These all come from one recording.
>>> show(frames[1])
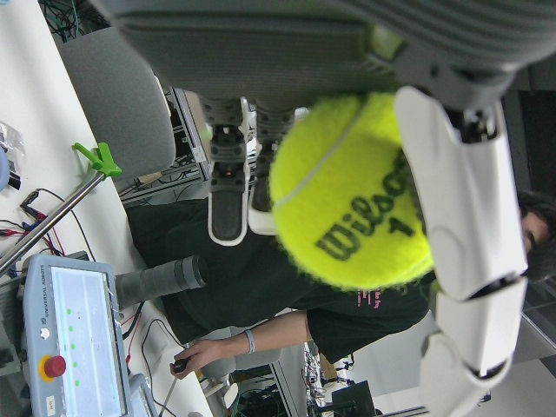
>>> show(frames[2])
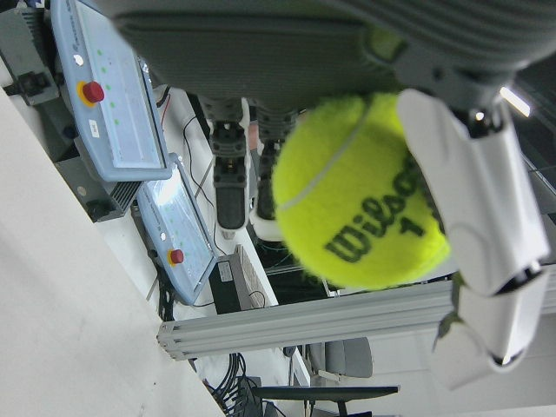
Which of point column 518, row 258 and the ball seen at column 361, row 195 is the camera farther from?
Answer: ball seen at column 361, row 195
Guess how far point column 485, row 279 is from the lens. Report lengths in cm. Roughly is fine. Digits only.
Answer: 8
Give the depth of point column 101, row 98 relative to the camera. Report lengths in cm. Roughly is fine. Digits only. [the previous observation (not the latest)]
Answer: 112
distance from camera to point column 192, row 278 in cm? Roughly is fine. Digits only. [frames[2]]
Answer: 84
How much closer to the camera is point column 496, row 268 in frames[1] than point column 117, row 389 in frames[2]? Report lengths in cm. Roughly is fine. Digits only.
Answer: 42
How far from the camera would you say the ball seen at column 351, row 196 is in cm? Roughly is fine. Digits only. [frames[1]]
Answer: 10
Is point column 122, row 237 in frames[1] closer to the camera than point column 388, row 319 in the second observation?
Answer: No
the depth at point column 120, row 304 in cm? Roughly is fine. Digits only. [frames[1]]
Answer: 91
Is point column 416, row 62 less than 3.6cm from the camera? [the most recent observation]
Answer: No
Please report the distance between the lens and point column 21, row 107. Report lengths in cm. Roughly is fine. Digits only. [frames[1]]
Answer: 76
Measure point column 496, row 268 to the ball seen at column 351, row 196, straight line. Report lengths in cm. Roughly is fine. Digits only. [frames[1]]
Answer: 4
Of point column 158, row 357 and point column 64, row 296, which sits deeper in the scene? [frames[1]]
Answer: point column 158, row 357
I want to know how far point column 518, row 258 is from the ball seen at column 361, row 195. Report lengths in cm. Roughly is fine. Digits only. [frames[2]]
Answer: 4
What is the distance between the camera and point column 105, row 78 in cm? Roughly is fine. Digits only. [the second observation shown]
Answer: 58
